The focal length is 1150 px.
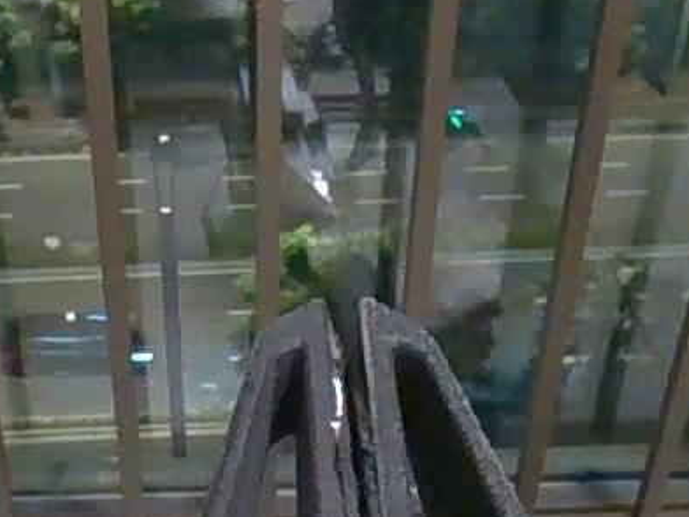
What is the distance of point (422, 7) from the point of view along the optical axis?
0.852m

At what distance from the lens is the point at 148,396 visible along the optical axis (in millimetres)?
1014

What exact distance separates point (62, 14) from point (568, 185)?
41.2cm

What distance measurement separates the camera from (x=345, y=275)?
0.965 metres

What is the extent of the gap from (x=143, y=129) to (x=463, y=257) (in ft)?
0.939

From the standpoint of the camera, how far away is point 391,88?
0.880 m

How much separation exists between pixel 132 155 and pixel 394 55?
208 millimetres

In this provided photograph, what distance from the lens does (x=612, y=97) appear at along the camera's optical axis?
2.979 feet

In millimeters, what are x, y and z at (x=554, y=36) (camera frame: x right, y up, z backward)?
(147, 159, -880)

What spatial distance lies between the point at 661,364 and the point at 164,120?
513 millimetres

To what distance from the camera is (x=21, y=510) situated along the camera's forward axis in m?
1.058

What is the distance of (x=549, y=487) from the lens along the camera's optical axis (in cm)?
113.5

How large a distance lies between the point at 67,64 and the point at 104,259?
0.545 ft

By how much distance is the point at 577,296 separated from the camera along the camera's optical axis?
39.48 inches

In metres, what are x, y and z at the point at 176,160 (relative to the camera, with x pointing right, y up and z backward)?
(-0.132, 0.074, -0.890)

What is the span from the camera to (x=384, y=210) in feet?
3.082

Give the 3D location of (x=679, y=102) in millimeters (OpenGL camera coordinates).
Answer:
(252, 116, -933)

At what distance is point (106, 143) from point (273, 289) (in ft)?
0.597
